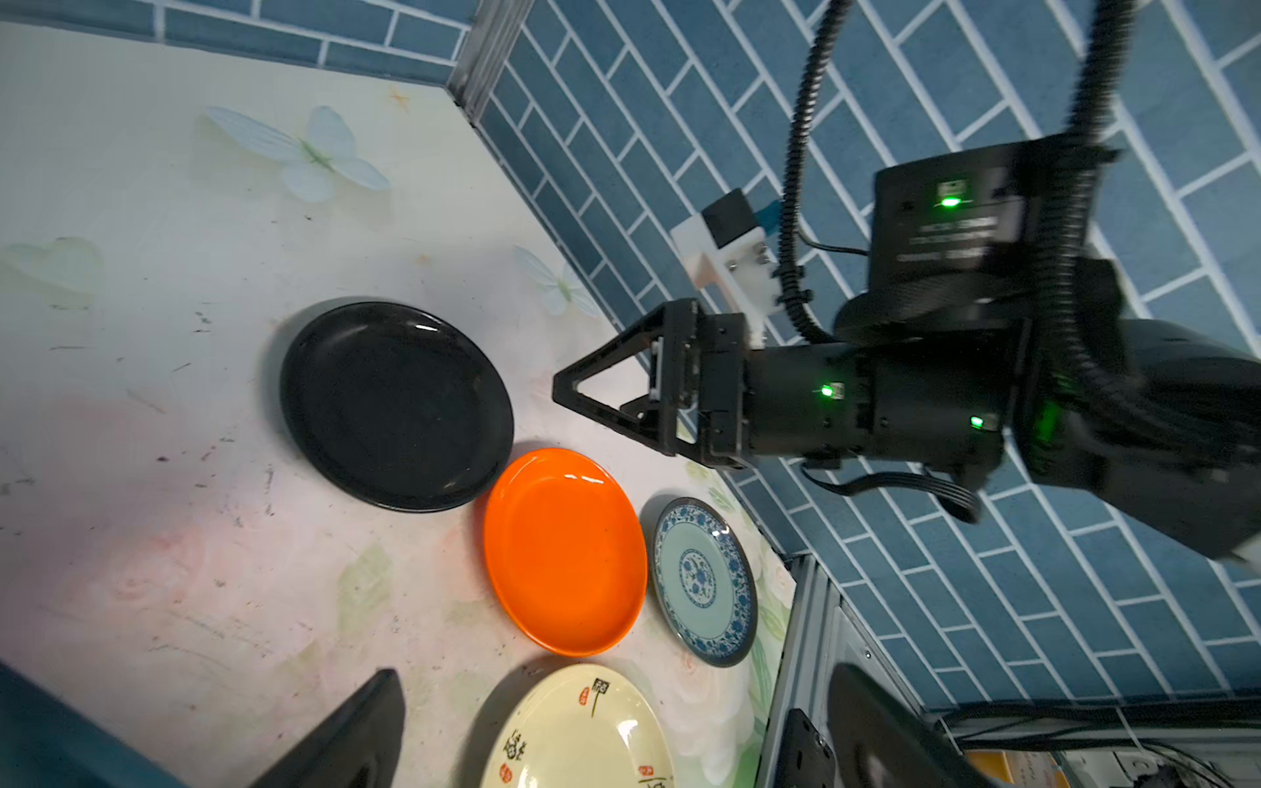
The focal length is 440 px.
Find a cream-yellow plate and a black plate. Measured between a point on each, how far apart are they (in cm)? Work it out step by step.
Cream-yellow plate: at (580, 737), depth ≈ 30.5 cm
Black plate: at (396, 406), depth ≈ 31.3 cm
Offset in the image plane ≈ 25.1 cm
Depth offset = 31.3 − 30.5 = 0.8 cm
Distance = √(offset in the image plane² + depth offset²) = √(25.1² + 0.8²) = 25.1 cm
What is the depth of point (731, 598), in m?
0.46
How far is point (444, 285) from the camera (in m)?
0.39
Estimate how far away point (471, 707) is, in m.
0.27
